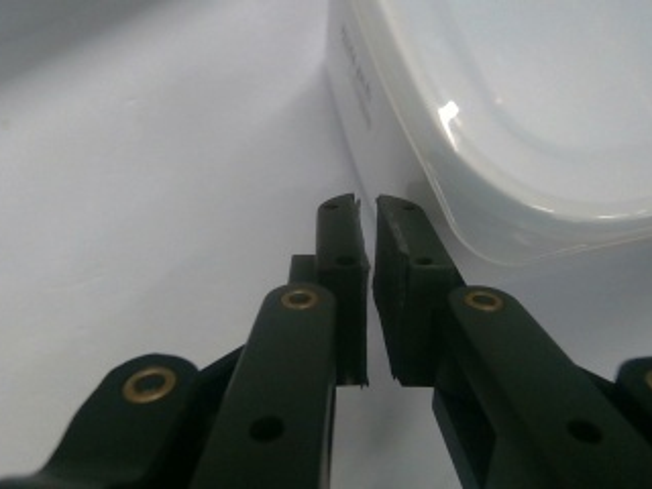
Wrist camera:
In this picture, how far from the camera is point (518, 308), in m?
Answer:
0.074m
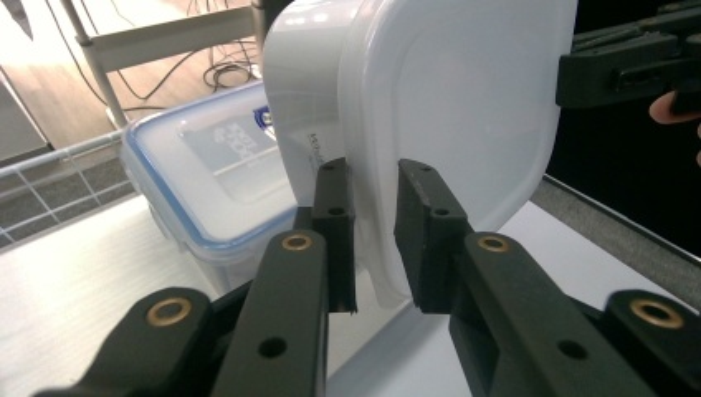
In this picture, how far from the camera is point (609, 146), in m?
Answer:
1.260m
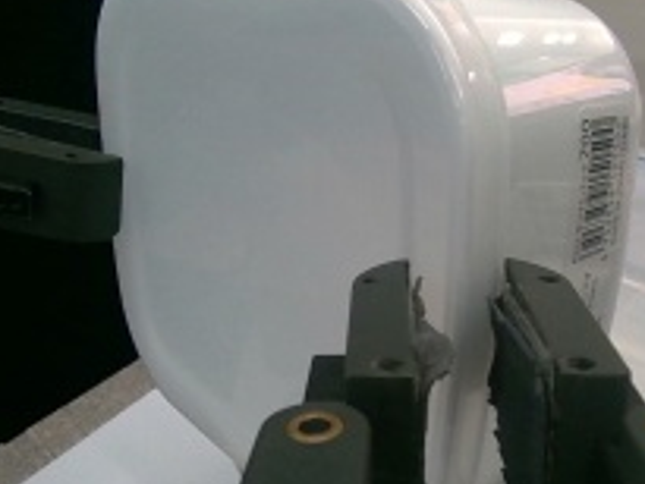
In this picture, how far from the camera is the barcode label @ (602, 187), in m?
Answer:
0.133m
